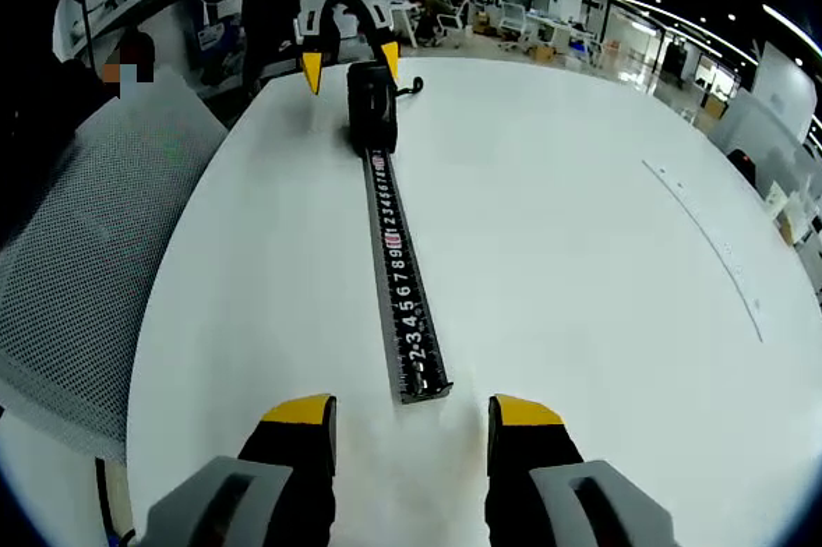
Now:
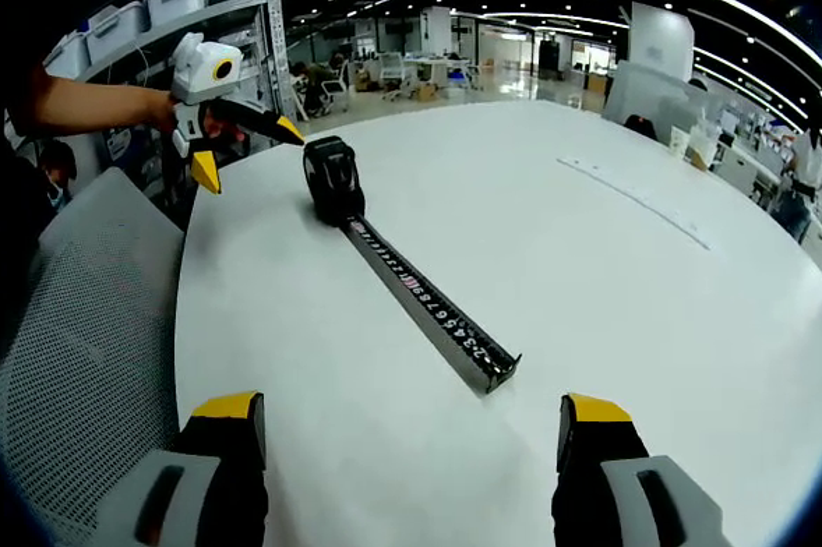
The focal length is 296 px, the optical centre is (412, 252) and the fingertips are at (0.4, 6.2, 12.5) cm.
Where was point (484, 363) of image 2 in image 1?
[415, 369]
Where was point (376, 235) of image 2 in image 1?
[391, 176]
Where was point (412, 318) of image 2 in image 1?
[376, 284]
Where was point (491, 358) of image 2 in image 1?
[426, 367]
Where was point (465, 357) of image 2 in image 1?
[396, 355]
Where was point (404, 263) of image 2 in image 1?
[400, 216]
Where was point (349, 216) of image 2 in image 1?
[376, 149]
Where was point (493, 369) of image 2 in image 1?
[421, 380]
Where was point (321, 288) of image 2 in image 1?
[312, 217]
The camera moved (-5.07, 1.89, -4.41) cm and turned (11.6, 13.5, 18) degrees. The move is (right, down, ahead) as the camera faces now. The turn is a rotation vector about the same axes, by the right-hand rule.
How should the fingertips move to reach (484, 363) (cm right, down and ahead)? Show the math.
Match in image 1: (415, 369)
Lens distortion: small
Corrected for the turn = (415, 369) rotated by (-11.6, -13.5, -18) degrees = (393, 450)
Shift in x = 393 - 484 = -91 px
Pixels from centre = 393 - 412 = -19 px
Depth = (focal length * move right - pixels from centre * move ahead) / shift = (296 * (-5.07) - (-19) * (-4.41)) / (-91) = (-1500.72 - 83.79) / (-91) = -1584.51 / (-91) = 17.4 cm
Right of the camera: about 4.6 cm
Down from the camera: about 7.0 cm
From the fingertips = (right, down, depth) - fingertips = (4.6, 7.0, 17.4) - (0.4, 6.2, 12.5) = (4.2, 0.8, 4.9) cm
Would the fingertips close on that exact spot? no
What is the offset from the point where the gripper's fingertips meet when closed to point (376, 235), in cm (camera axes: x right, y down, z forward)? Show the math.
Match in image 1: (391, 176)
Lens distortion: small
Corrected for the turn = (391, 176) rotated by (-11.6, -13.5, -18) degrees = (307, 256)
Shift in x = 307 - 376 = -69 px
Pixels from centre = 307 - 412 = -105 px
Depth = (focal length * move right - pixels from centre * move ahead) / shift = (296 * (-5.07) - (-105) * (-4.41)) / (-69) = (-1500.72 - 463.05) / (-69) = -1963.77 / (-69) = 28.5 cm
Right of the camera = (x - centre x) * depth / focal length = (376 - 412) * 28.5 / 296 = -3.5 cm
Down from the camera = (y - centre y) * depth / focal length = (235 - 252) * 28.5 / 296 = -1.6 cm
From the fingertips = (right, down, depth) - fingertips = (-3.5, -1.6, 28.5) - (0.4, 6.2, 12.5) = (-3.9, -7.8, 16.0) cm
Would the fingertips close on that exact spot? no
